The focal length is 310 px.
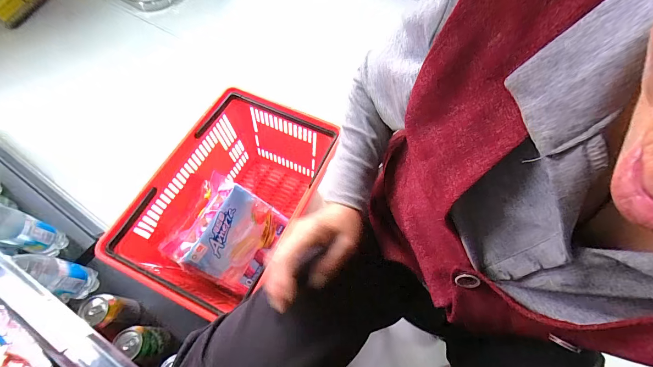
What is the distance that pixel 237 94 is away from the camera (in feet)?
2.39

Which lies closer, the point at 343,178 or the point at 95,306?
the point at 343,178

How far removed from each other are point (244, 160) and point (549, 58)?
2.662ft

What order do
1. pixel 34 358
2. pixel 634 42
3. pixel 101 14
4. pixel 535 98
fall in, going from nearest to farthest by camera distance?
pixel 634 42, pixel 535 98, pixel 34 358, pixel 101 14

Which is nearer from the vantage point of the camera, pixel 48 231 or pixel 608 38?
pixel 608 38

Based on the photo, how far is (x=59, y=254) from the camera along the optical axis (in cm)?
73.3

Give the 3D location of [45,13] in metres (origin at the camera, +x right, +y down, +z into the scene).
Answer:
(-1.126, -0.681, 1.227)

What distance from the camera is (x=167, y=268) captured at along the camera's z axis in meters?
0.67

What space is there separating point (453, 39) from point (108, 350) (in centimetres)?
50.6

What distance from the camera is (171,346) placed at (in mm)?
636

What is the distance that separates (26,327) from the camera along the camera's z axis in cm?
37.1

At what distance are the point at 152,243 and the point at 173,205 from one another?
91 mm

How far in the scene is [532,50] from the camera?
0.625 feet

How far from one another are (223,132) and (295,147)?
0.19m

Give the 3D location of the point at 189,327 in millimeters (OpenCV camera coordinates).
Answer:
(-305, 320, 682)

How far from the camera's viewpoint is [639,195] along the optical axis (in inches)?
4.42

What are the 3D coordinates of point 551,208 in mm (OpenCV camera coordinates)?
(164, 18, 224)

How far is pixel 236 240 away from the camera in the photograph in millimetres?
626

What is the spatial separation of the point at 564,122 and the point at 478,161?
63 mm

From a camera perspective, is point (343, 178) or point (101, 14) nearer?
point (343, 178)

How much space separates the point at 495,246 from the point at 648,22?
20.1cm

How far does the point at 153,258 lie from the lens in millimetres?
656

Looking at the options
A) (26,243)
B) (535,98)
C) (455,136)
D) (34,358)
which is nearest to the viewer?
(535,98)
